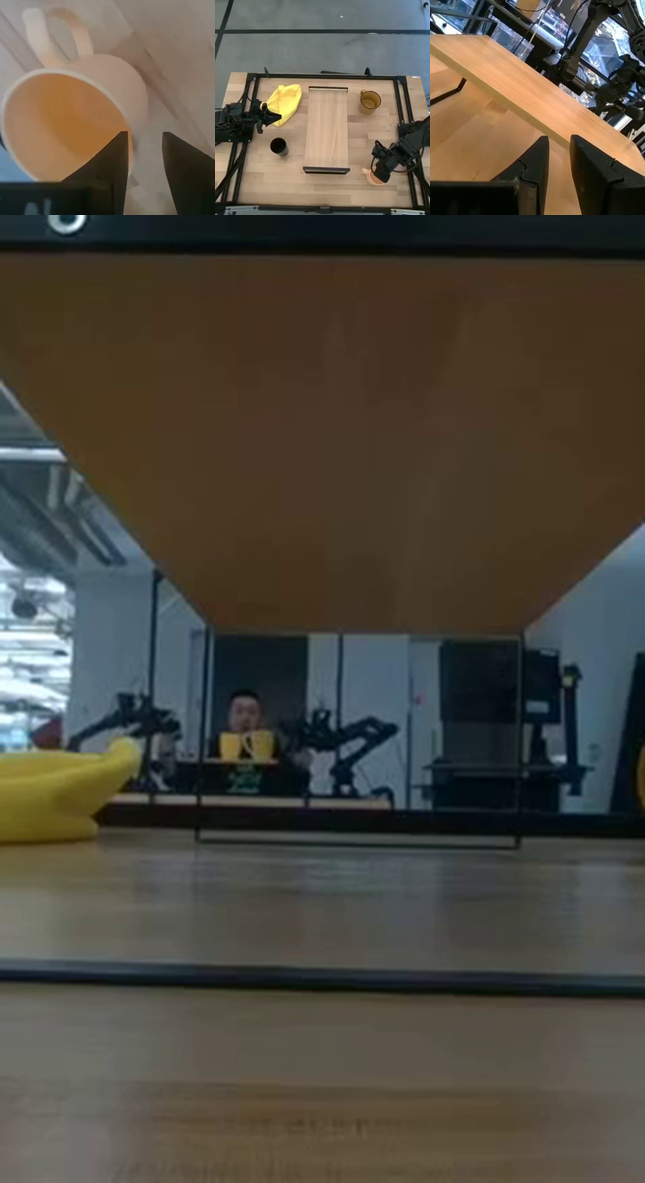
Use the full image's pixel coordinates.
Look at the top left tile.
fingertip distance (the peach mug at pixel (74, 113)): 0.092 metres
